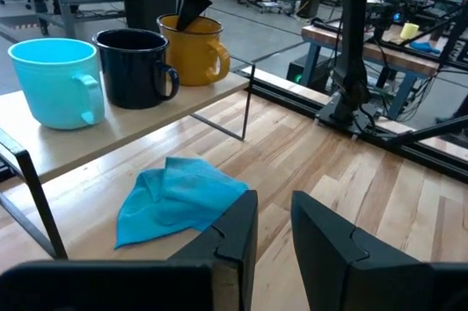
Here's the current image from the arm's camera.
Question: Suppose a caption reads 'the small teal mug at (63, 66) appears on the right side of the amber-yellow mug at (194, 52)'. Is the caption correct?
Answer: no

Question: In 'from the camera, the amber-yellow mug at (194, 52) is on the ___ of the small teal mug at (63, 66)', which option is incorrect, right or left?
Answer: left

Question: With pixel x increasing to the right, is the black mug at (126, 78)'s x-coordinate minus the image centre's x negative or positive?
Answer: negative

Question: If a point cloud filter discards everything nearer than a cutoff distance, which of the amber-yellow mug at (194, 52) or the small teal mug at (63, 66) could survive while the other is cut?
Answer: the amber-yellow mug

